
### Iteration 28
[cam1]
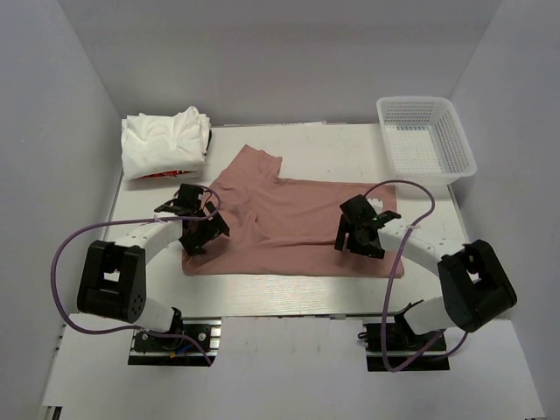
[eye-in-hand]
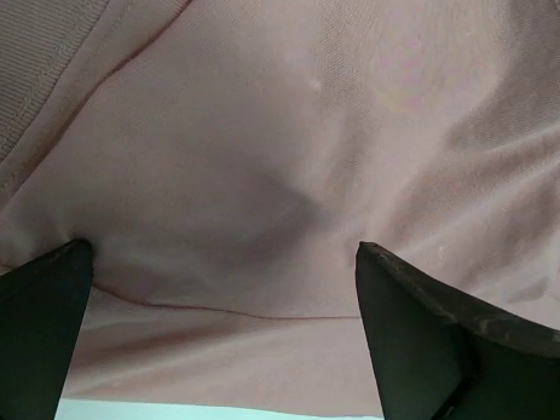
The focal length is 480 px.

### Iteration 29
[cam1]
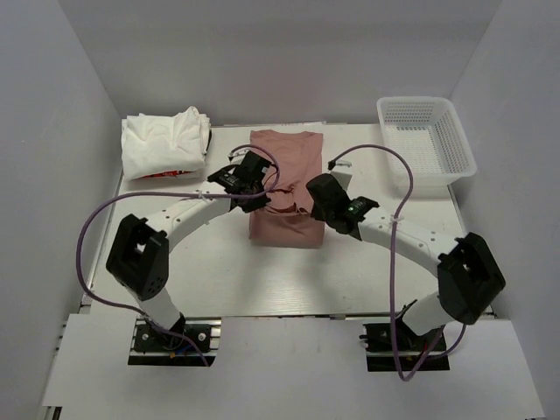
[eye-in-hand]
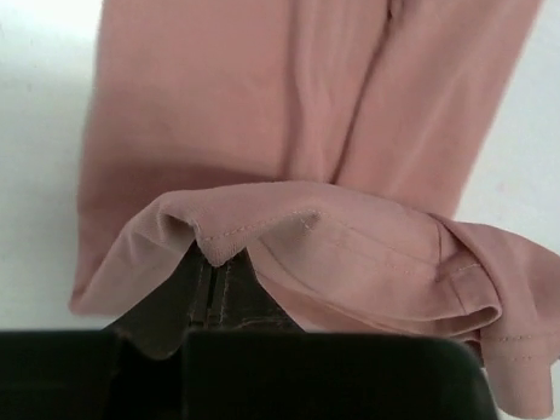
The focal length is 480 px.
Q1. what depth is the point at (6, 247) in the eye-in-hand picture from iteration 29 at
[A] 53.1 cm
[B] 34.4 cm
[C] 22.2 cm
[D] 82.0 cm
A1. C

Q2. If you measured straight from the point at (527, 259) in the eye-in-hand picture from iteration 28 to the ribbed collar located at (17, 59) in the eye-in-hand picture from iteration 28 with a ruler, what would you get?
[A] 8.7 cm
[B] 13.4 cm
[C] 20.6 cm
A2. C

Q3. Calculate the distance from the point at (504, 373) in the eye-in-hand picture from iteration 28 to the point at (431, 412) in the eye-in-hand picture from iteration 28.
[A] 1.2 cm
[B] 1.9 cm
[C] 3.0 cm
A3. C

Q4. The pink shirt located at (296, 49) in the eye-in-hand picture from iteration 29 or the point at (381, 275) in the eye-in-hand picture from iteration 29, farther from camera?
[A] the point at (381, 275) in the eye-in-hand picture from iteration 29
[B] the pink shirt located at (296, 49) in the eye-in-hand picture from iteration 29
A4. B

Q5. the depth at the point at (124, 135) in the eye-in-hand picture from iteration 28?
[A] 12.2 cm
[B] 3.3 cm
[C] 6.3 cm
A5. A

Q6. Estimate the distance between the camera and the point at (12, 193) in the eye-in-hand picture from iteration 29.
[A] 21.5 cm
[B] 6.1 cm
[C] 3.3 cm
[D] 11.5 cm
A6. A

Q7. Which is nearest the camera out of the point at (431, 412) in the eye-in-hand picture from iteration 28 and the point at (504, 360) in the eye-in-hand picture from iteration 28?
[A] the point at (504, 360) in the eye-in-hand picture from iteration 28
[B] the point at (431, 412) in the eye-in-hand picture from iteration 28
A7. A

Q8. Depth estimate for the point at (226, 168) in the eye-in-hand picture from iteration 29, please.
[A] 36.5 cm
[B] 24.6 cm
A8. B

